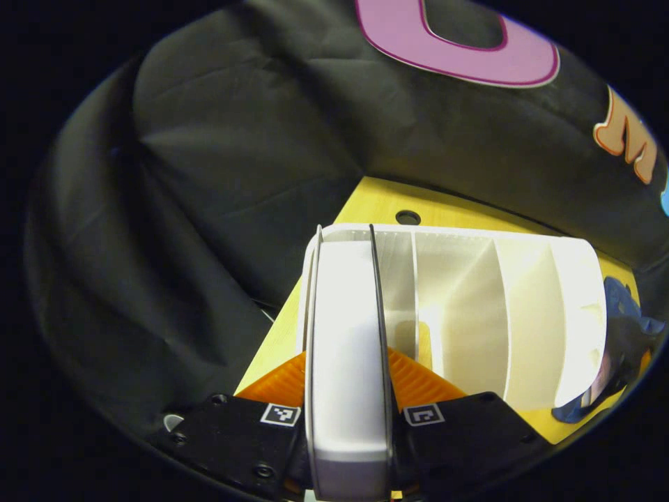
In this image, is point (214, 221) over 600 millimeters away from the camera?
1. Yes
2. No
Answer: 2
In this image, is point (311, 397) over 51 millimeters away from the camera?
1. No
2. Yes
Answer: 2
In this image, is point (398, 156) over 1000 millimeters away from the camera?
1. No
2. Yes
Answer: 1
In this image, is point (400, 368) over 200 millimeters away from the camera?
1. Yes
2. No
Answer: 2
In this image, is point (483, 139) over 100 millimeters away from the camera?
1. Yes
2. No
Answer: 1
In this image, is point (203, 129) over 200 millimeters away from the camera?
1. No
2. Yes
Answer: 2
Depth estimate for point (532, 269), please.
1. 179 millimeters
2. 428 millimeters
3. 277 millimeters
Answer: 1
